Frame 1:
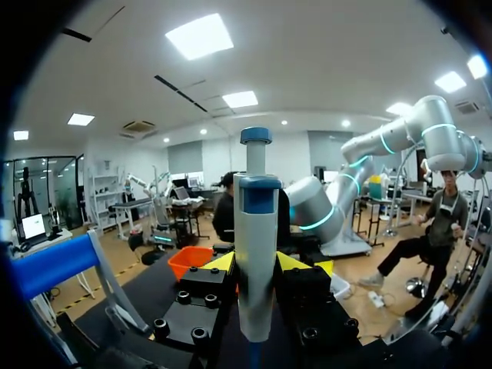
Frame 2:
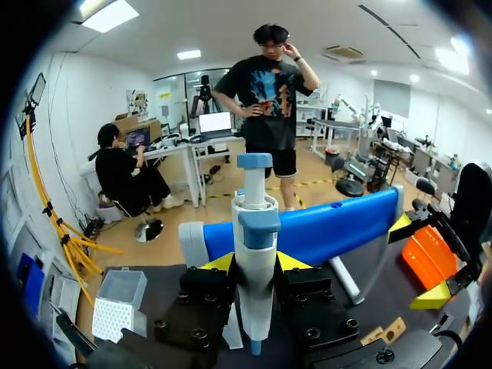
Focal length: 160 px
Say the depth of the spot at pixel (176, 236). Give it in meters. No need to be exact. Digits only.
1.4

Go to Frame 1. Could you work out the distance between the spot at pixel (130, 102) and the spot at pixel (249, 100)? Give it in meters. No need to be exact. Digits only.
2.3

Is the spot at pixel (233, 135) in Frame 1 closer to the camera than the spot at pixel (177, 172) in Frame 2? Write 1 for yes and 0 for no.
0

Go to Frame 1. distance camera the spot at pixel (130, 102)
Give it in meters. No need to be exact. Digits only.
1.9

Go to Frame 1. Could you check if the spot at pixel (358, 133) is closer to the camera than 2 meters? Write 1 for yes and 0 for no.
0

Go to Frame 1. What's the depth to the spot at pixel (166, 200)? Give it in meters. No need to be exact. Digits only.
2.8

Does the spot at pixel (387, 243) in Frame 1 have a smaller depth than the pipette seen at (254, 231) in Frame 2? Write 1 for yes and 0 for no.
0

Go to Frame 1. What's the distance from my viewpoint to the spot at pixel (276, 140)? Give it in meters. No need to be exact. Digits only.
5.1

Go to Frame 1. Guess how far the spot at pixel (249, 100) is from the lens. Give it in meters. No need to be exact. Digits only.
2.9

